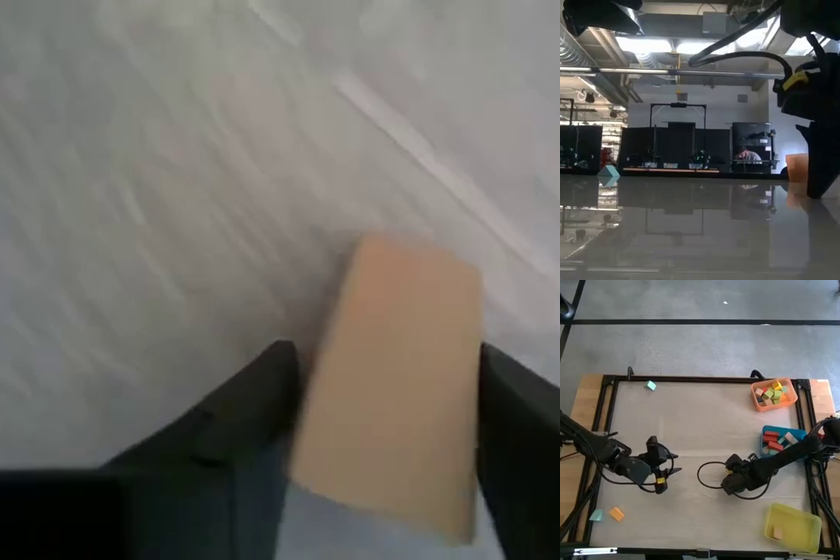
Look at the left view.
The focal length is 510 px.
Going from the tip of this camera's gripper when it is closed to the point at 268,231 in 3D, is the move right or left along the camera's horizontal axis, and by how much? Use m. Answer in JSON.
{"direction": "left", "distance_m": 0.024}

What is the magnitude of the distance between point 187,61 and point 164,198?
0.031 meters

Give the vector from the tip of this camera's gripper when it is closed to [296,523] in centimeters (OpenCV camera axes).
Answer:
(-1.8, 3.6, 0.4)

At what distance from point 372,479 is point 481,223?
61mm

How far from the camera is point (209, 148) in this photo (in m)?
0.113

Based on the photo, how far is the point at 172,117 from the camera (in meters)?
0.114

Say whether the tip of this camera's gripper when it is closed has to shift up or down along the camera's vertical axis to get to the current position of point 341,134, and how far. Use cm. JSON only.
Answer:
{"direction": "up", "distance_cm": 5.0}

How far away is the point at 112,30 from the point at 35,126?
0.090ft

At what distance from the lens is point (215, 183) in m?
0.113

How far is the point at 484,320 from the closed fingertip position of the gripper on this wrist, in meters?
0.025

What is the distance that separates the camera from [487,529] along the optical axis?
107 mm

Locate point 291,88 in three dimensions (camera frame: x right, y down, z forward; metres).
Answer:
(0.003, -0.042, 0.112)

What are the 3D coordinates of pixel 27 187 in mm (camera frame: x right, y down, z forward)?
(-55, -20, 117)

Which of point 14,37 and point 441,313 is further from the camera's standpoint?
point 14,37

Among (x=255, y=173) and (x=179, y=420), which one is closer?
(x=179, y=420)

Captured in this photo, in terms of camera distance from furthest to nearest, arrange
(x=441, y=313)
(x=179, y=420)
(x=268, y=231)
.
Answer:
(x=268, y=231) → (x=441, y=313) → (x=179, y=420)

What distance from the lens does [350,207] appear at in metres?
0.110

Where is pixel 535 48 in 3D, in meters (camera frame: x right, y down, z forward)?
(0.057, -0.052, 0.106)

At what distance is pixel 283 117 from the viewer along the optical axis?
112 mm

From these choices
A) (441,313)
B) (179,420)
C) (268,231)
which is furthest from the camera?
(268,231)

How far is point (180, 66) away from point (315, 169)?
1.47 inches

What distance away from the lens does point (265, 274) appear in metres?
0.112

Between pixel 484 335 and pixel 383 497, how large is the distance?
4.8cm

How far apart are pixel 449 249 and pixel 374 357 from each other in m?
0.036

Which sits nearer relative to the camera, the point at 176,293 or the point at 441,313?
the point at 441,313

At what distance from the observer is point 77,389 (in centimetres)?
11.6

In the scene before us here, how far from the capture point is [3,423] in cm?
11.8
